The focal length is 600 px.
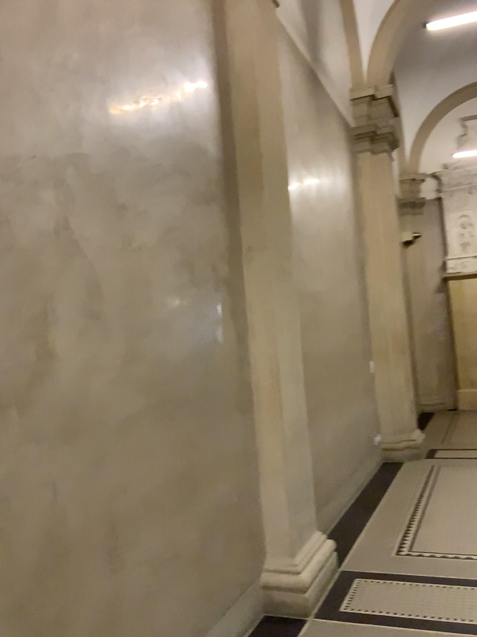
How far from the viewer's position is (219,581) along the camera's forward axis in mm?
3067

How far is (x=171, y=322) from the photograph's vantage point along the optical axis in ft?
9.25

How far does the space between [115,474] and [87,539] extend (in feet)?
0.86

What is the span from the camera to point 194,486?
2890 mm

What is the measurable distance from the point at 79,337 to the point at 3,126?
750 mm

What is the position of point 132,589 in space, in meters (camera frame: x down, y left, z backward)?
(1.05, 0.41, -2.35)

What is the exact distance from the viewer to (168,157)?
2918mm

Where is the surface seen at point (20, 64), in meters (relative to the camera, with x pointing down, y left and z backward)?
(-0.85, 0.73, -1.98)

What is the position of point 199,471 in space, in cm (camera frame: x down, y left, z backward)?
(75, 19, -296)

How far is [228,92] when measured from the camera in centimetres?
365

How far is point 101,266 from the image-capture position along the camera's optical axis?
2.33 m

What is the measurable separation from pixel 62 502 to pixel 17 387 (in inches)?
17.2

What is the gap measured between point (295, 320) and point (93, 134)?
1.97m

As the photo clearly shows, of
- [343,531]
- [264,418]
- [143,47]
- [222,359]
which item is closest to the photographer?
[143,47]

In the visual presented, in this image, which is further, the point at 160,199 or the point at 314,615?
the point at 314,615

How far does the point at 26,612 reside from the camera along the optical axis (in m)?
1.82

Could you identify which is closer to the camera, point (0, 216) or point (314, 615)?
point (0, 216)

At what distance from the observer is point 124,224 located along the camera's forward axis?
8.19 feet

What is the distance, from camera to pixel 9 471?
1799 millimetres

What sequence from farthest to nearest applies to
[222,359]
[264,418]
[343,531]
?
1. [343,531]
2. [264,418]
3. [222,359]

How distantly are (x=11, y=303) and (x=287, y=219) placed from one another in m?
2.45

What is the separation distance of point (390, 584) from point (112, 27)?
3.42 m

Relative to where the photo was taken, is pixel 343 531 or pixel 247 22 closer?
pixel 247 22
